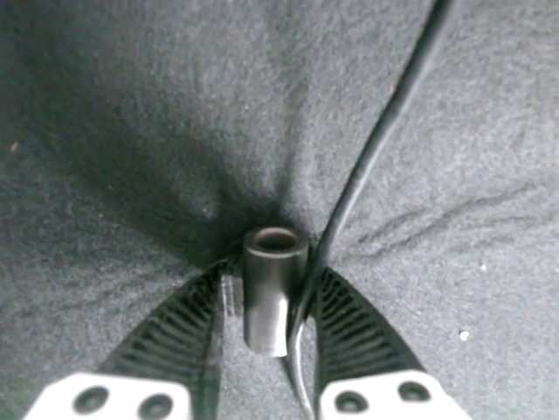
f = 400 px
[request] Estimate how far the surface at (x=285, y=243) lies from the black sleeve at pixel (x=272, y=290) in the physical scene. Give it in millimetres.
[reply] 14 millimetres
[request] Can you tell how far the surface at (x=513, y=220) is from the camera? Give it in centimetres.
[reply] 11.3 centimetres
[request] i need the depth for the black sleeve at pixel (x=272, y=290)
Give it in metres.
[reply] 0.108 metres
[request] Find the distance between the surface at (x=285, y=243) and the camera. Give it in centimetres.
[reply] 11.3 centimetres
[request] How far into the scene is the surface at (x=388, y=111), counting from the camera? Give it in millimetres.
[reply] 101 millimetres
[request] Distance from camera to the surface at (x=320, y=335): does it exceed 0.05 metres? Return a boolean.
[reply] true
